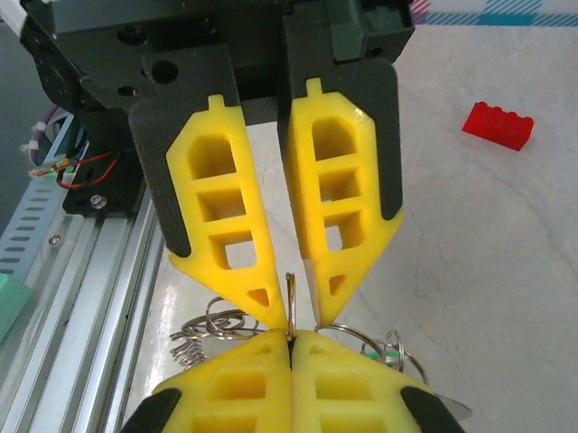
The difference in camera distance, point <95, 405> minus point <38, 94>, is -183 mm.
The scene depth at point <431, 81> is 449 mm.
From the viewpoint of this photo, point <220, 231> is 90 mm away.
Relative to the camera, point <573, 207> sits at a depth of 341 mm.
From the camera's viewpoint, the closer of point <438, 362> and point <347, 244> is point <347, 244>.
